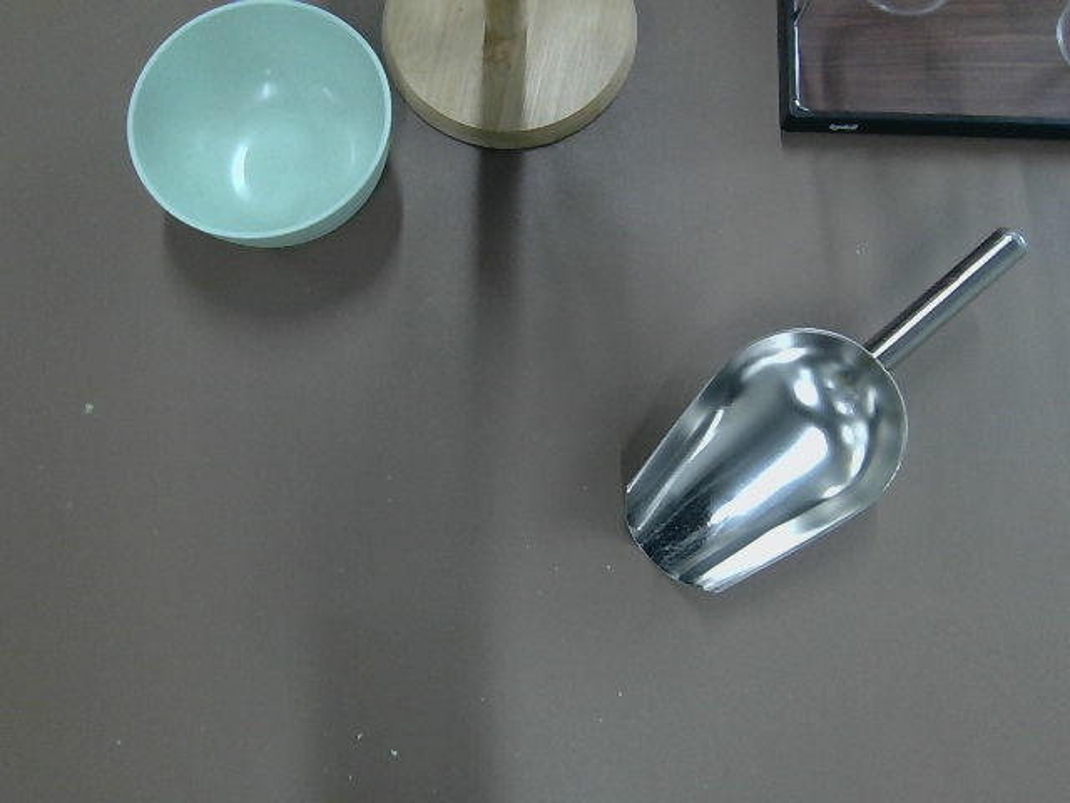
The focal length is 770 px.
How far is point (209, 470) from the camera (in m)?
0.418
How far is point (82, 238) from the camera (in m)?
0.442
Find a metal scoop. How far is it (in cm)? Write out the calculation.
Position in the image: (789, 444)
Endpoints: (794, 330), (887, 485)
Apparent size = √((887 - 794)² + (485 - 330)²) = 181 px
Physical size ≈ 8.9 cm
Distance = focal length · physical size / apparent size = 770 · 8.9 / 181 = 37.9 cm
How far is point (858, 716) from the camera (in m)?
0.395
